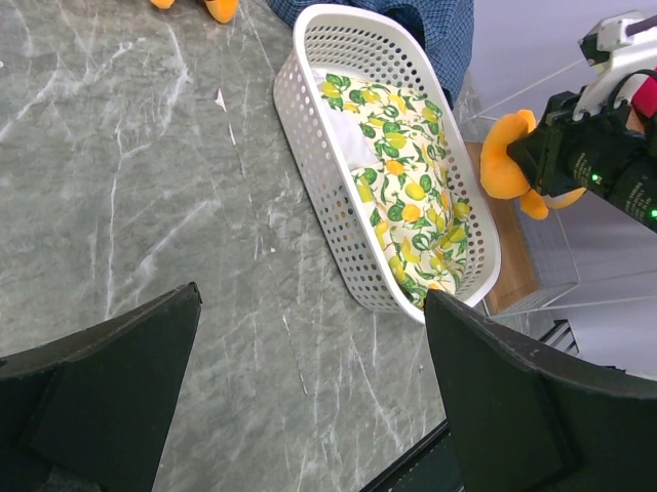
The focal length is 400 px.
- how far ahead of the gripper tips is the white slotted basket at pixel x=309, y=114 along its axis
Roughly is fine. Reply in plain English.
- Depth-wise, along the approach, the white slotted basket at pixel x=309, y=114 lies in front of the fingers by 27 centimeters.
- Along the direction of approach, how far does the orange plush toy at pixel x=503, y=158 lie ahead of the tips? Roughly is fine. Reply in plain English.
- Along where the gripper points, the separation between its tips and the orange plush toy at pixel x=503, y=158 is 30 centimeters.
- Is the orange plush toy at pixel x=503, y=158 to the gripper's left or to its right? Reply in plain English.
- To line up with the orange plush toy at pixel x=503, y=158, the gripper must shift right.
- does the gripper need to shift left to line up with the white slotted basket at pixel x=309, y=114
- Yes
